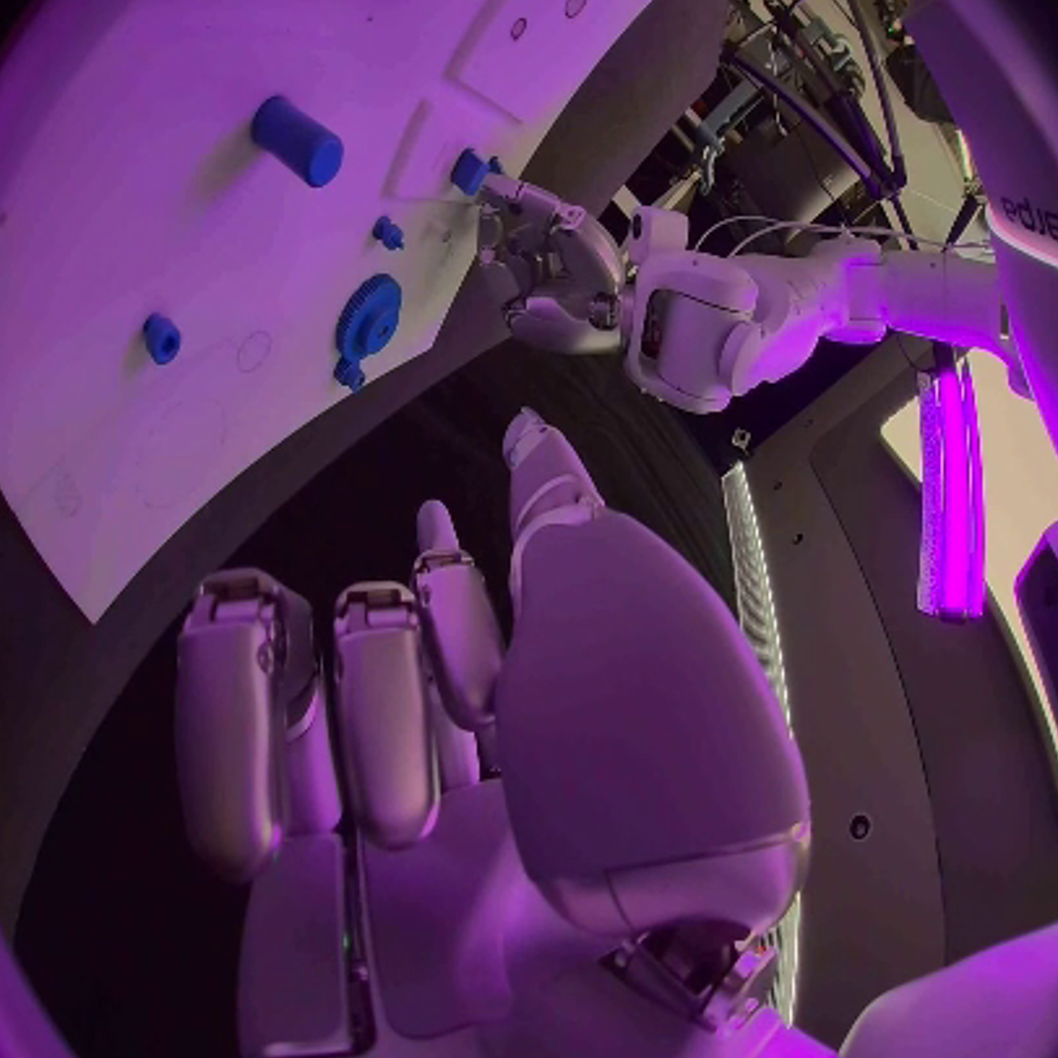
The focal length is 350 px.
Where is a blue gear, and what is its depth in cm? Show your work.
Pixel: (368, 321)
Edges: (337, 370), (395, 280)
Span in pixels = √((395 − 337)² + (370 − 280)²) = 107 px
True span ≈ 7.3 cm
Distance from the camera = focal length × true span ÷ span in pixels = 350 × 7.3 ÷ 107 = 23.9 cm
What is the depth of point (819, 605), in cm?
167.8
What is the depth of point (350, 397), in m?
0.308
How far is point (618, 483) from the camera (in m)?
1.482
